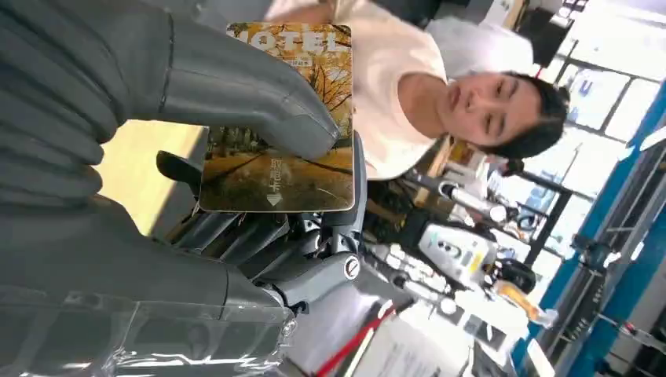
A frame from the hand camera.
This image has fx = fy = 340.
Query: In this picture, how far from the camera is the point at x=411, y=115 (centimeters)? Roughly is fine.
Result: roughly 82 centimeters
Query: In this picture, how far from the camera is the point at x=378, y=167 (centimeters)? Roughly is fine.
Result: roughly 88 centimeters
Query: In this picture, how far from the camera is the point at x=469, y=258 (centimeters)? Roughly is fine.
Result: roughly 183 centimeters
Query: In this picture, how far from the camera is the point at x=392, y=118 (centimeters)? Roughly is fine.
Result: roughly 82 centimeters
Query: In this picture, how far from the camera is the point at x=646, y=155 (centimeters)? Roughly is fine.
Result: roughly 411 centimeters
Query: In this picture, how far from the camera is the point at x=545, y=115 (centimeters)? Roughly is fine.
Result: roughly 69 centimeters
